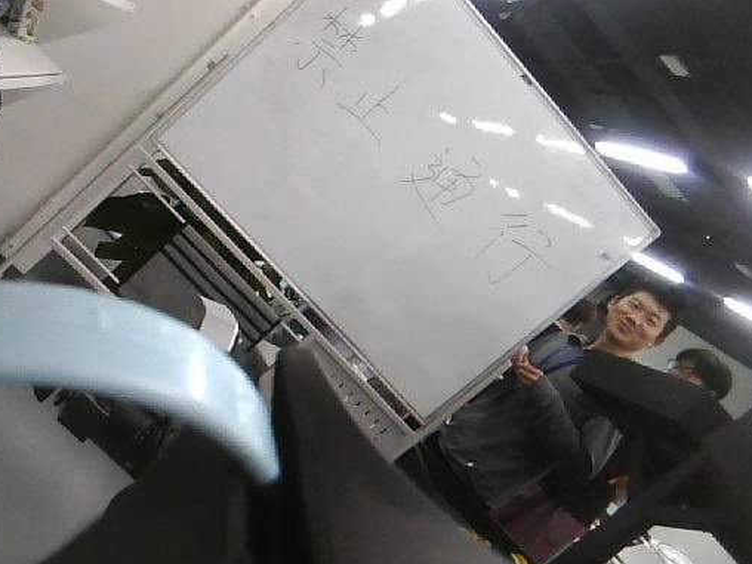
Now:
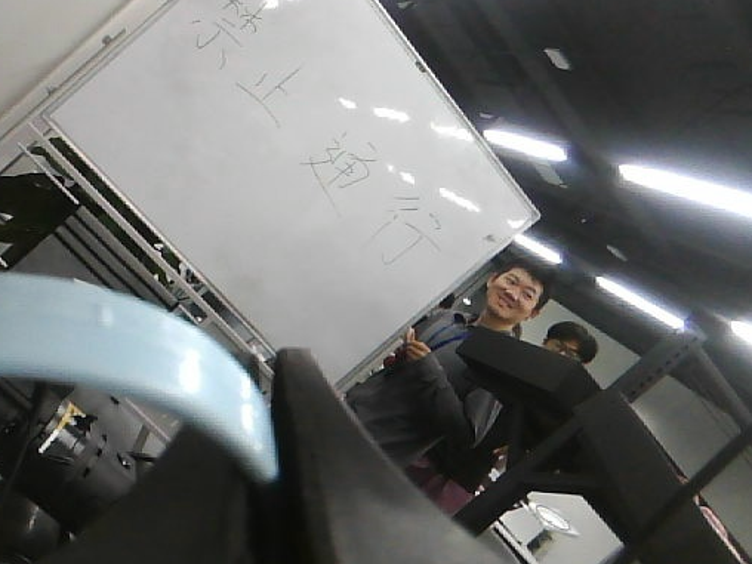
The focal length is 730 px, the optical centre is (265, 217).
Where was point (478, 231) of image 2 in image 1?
[592, 249]
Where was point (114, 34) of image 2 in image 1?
[218, 59]
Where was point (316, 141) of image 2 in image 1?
[417, 158]
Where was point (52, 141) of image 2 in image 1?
[160, 162]
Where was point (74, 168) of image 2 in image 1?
[180, 187]
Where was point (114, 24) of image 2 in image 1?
[218, 49]
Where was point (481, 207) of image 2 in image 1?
[595, 224]
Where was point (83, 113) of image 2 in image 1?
[189, 135]
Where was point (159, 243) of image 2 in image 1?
[260, 260]
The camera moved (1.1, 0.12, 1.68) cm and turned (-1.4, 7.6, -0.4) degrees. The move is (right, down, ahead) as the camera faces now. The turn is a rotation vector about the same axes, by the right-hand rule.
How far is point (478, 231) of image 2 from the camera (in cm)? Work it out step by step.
Same point in image 1: (592, 249)
Lens distortion: small
Without the rotation = (592, 249) rotated by (1.4, -7.6, 0.4) degrees = (481, 232)
Disparity in x = 481 - 478 = 3 px, too small to triangulate
Depth ≈ 218.4 cm
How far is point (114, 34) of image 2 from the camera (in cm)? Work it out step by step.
Same point in image 1: (218, 59)
Lens distortion: small
Without the rotation = (218, 59) rotated by (1.4, -7.6, 0.4) degrees = (120, 37)
Disparity in x = 120 - 114 = 6 px, too small to triangulate
Depth ≈ 226.2 cm
